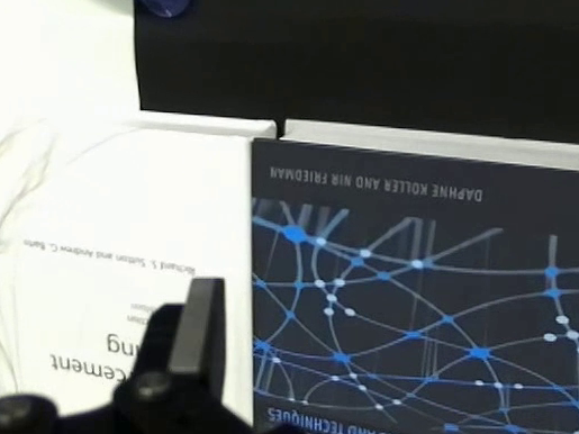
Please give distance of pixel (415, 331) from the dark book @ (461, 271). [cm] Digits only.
3.9
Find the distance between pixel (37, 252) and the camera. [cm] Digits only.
44.8
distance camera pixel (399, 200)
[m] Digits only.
0.350
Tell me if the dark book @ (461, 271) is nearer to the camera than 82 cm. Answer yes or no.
yes
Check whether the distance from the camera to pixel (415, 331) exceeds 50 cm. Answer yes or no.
no
